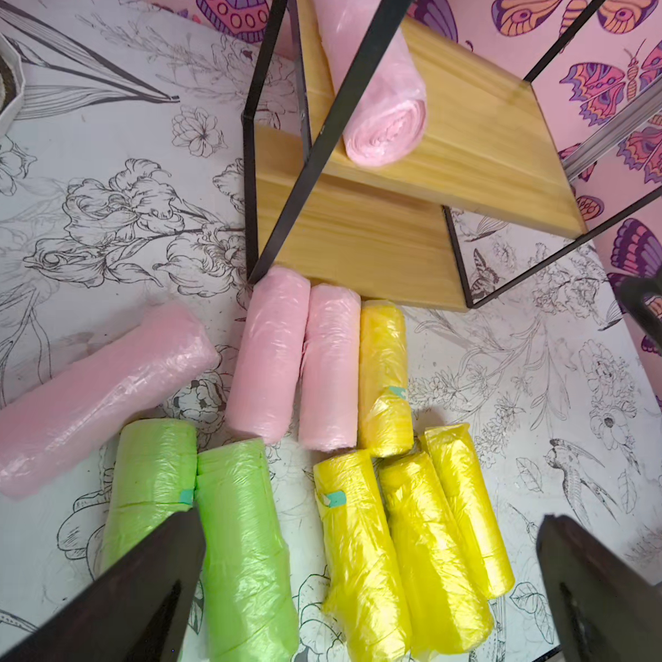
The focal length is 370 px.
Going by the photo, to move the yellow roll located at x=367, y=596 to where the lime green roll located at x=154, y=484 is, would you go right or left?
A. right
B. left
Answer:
B.
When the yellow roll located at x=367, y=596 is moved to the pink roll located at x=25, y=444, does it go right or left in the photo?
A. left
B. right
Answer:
A.
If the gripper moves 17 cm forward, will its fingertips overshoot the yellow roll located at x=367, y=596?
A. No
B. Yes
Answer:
B.
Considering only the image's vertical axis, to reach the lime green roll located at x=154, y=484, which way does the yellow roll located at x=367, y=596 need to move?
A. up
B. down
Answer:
A.
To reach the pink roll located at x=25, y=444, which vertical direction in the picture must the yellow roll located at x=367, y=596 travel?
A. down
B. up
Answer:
B.
